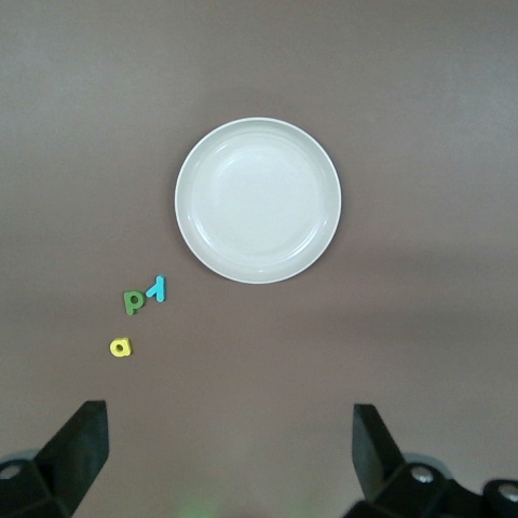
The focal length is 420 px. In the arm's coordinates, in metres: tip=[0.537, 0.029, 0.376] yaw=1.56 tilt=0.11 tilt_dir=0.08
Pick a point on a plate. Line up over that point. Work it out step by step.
Plate: at (257, 189)
Going straight down, the gripper lands at: (247, 241)
Offset right in the image ≈ 0.013 m
Offset up in the image ≈ 0.065 m
Image right, in the arm's axes = (cos(yaw), sin(yaw)) = (cos(1.56), sin(1.56)) = (0.011, 1.000)
Image up, in the arm's axes = (-sin(yaw), cos(yaw)) = (-1.000, 0.011)
Move = offset right × image right + offset up × image up = 0.013 × (0.011, 1.000) + 0.065 × (-1.000, 0.011) = (-0.065, 0.014) m
New position = tip + move = (0.537, 0.029) + (-0.065, 0.014) = (0.472, 0.043) m
Length of the move = √((-0.065)² + 0.014²) = 0.066 m
Lined up to begin with (within 0.02 m)? 0.066 ≥ 0.02, so no
